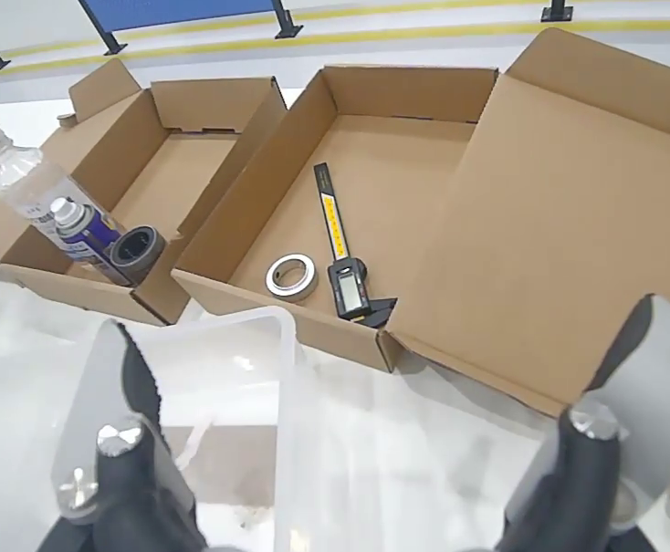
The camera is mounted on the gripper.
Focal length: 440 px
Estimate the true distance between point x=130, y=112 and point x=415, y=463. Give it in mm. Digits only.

587

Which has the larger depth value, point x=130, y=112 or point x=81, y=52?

point x=81, y=52

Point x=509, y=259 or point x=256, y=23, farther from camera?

point x=256, y=23

